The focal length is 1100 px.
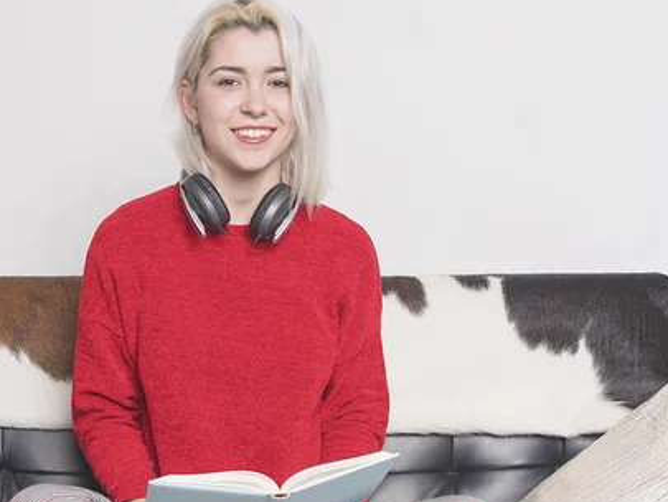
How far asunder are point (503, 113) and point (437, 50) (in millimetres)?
209

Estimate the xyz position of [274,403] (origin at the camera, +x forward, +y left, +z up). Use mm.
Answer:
(1850, 100, -257)

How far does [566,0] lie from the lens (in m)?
2.56

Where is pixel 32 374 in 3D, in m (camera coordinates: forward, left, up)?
(2.03, 0.56, -0.23)

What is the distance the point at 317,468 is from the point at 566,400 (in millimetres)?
761

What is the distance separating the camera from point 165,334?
1851mm

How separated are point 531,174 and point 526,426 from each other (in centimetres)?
71

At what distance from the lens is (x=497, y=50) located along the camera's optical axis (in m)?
2.54

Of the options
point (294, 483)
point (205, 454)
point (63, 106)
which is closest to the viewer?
point (294, 483)

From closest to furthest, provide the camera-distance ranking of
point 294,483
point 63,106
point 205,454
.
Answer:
1. point 294,483
2. point 205,454
3. point 63,106

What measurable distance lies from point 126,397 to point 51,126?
33.0 inches

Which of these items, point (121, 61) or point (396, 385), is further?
point (121, 61)

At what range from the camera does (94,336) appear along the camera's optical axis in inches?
73.7

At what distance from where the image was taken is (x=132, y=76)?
96.9 inches

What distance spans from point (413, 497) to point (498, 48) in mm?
1058

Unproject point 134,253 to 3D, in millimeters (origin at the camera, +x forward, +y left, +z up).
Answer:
(1898, 347, -4)

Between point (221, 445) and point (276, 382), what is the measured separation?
14 centimetres

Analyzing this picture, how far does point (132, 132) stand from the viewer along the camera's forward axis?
97.0 inches

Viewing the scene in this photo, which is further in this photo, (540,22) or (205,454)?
(540,22)

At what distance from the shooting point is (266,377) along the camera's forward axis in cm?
186

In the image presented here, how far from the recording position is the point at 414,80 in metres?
2.54

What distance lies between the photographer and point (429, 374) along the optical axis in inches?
82.6

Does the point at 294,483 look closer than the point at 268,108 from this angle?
Yes
